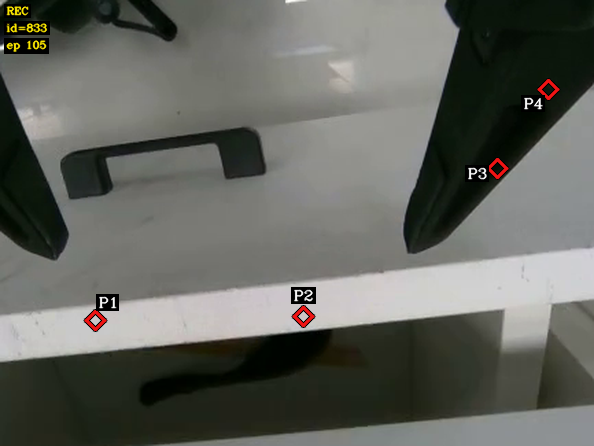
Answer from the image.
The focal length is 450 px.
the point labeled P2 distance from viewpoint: 6 inches
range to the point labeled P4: 3 inches
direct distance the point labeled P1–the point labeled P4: 6 inches
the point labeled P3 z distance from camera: 4 inches
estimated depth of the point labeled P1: 6 inches
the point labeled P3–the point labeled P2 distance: 3 inches
